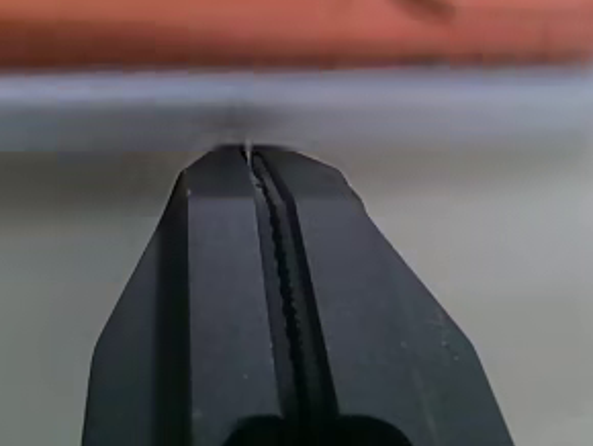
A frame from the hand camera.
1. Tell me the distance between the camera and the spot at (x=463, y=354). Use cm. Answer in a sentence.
The camera is 6.8 centimeters from the spot at (x=463, y=354).
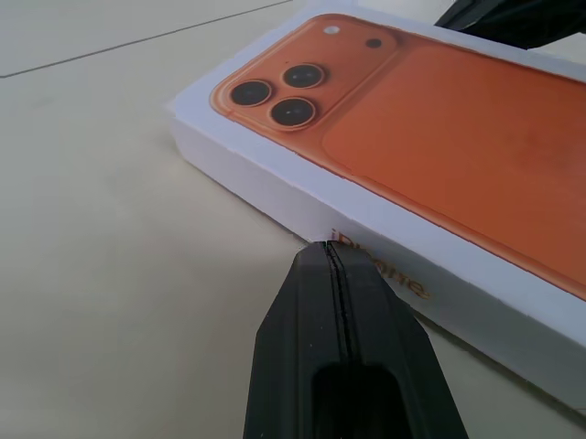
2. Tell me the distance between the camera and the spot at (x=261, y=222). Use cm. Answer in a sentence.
The camera is 12.3 centimeters from the spot at (x=261, y=222).
